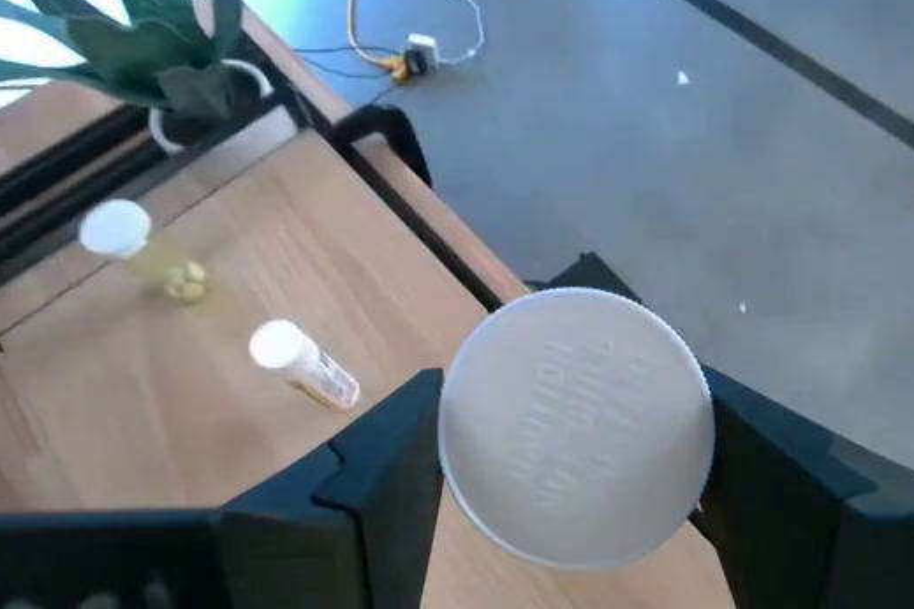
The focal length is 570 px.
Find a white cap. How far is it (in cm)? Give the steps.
Pixel: (576, 423)
Edge pixels: (575, 287), (575, 569)
Apparent span = 569 - 287 = 282 px
Real span ≈ 4.6 cm
Depth = focal length * real span / apparent span = 570 * 4.6 / 282 = 9.3 cm
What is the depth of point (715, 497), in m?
0.087
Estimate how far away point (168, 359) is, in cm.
27.5
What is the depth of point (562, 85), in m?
1.600
